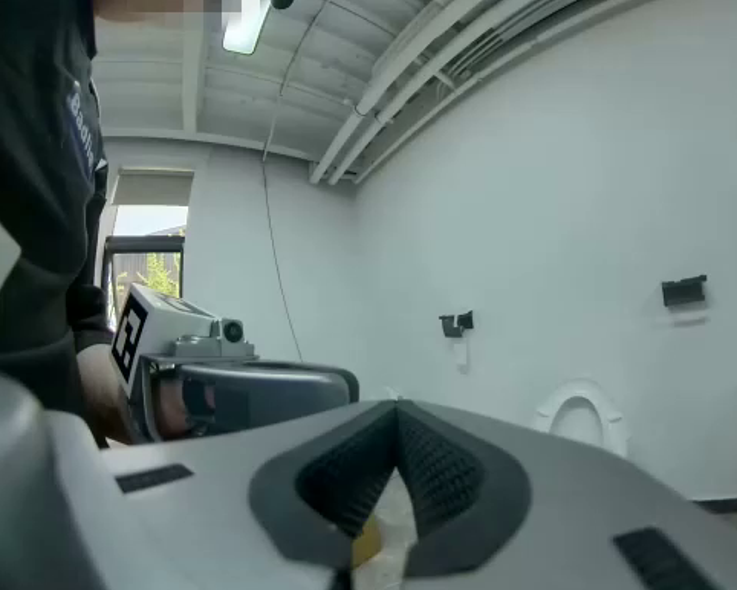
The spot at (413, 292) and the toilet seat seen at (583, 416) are 1.31 metres apart.
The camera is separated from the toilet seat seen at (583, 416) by 0.57 metres.
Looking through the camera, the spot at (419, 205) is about 1.64 metres away.
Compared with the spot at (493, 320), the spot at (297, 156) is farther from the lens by 0.80 metres.
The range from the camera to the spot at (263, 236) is 1.92 metres.
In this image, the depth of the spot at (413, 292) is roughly 1.73 metres.
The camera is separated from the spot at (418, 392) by 1.69 metres.
